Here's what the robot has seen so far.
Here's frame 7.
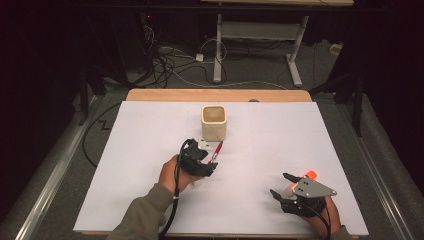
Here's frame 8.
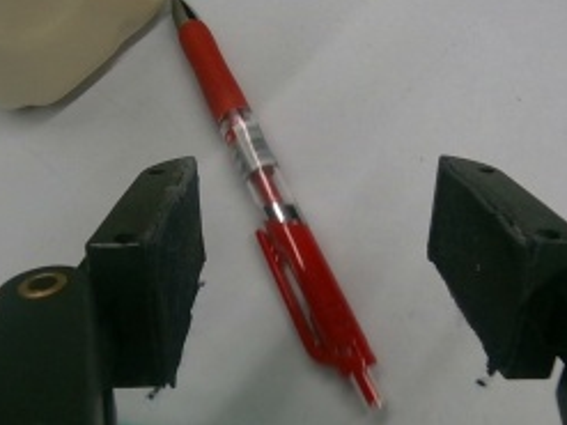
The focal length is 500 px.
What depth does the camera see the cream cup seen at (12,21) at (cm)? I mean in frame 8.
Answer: 13.0
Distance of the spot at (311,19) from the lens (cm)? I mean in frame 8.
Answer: 17.7
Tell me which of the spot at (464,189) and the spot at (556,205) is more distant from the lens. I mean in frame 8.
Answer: spot at (556,205)
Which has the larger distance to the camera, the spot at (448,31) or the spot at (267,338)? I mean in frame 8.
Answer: spot at (448,31)
